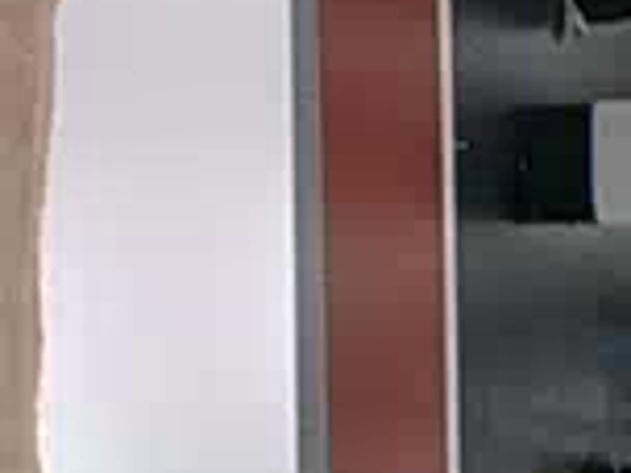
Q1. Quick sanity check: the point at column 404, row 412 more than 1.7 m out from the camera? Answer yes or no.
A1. yes

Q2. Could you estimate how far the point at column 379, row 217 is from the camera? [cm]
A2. 272 cm

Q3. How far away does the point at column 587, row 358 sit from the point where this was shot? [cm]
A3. 489 cm

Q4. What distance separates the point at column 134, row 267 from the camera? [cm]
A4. 40 cm

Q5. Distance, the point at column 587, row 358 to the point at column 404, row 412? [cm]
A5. 225 cm

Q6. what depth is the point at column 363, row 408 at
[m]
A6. 2.71 m

